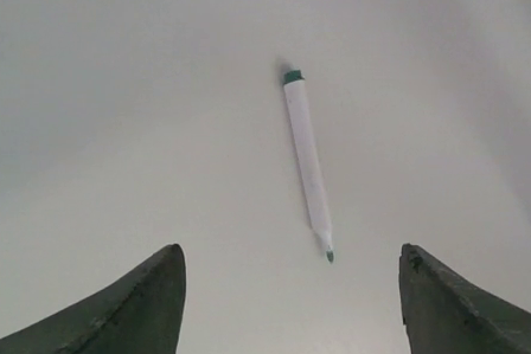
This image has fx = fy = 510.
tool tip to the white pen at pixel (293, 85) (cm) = 16
